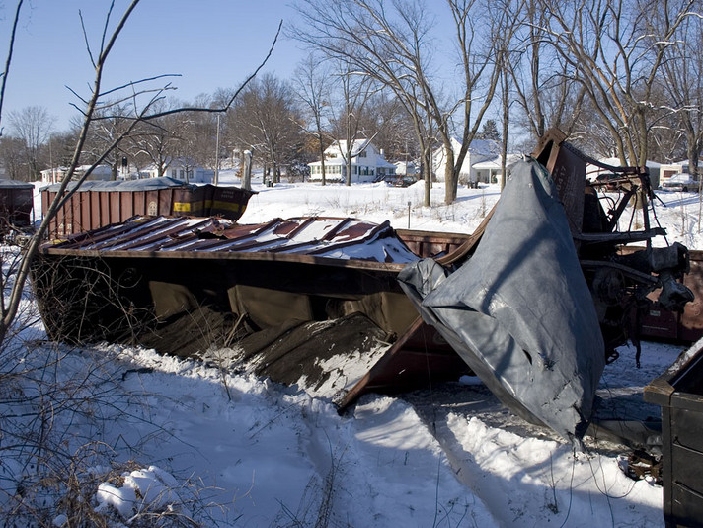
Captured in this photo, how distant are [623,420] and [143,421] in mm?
4065

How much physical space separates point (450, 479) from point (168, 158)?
223ft

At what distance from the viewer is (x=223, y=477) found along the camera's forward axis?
4.17m

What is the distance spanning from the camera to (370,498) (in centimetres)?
417

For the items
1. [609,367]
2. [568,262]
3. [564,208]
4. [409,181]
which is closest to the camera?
[568,262]

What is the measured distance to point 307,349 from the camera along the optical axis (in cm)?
685

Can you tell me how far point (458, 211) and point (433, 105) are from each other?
511cm

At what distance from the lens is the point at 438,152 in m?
62.6

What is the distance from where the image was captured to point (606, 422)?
5.08 meters

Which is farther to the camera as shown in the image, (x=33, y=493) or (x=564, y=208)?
(x=564, y=208)

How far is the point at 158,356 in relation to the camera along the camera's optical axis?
7.41 metres

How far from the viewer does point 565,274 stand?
410 cm

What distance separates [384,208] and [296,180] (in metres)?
43.7

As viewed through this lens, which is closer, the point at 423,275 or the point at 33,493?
the point at 33,493

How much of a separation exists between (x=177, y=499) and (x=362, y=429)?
2.50 meters

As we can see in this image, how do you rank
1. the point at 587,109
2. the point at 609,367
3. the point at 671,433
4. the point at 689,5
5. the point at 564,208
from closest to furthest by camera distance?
the point at 671,433
the point at 564,208
the point at 609,367
the point at 689,5
the point at 587,109

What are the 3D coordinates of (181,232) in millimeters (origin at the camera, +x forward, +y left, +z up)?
(8571, 2460, 450)

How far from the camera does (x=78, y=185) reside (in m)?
2.66

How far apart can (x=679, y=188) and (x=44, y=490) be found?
45.3 metres

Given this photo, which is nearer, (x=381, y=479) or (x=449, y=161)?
(x=381, y=479)

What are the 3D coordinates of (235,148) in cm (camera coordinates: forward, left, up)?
(6556, 1284, 1274)

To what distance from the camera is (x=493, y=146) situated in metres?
70.8

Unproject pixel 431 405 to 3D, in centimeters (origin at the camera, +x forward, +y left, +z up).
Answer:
(588, -81, -142)
